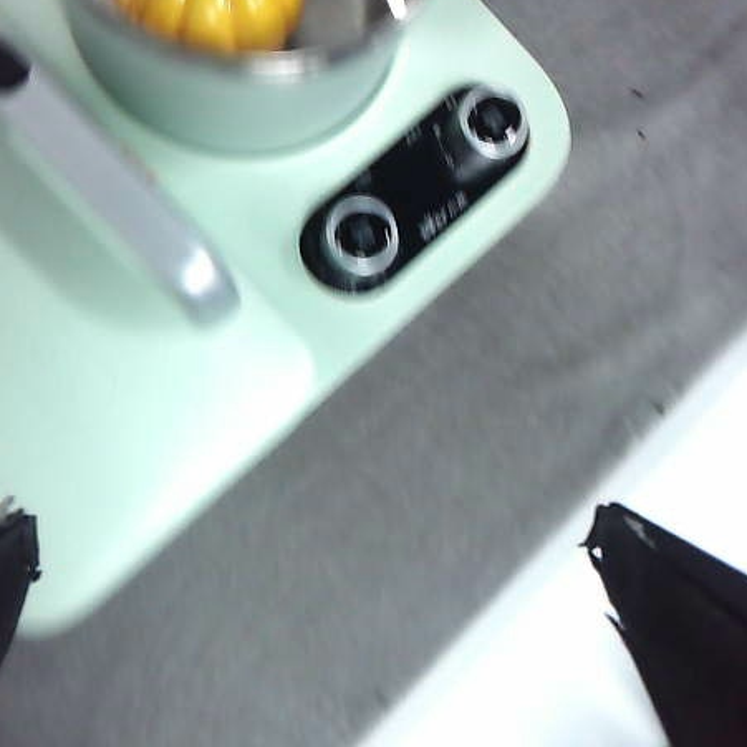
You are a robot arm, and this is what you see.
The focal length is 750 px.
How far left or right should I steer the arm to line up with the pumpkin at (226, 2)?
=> 4 cm left
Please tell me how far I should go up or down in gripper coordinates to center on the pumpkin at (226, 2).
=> 10 cm up
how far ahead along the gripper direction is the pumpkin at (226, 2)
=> ~23 cm
